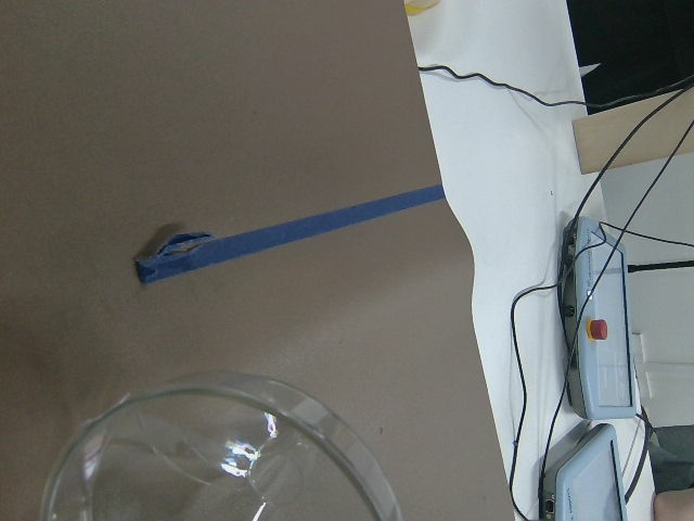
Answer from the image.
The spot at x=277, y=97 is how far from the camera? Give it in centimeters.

25.1 cm

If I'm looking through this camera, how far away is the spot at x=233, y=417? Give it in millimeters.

215 mm

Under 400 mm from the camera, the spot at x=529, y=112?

no

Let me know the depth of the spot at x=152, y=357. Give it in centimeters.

19.3 cm

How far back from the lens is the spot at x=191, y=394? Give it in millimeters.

200 mm

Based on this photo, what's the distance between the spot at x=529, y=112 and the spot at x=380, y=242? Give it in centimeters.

53.5 cm

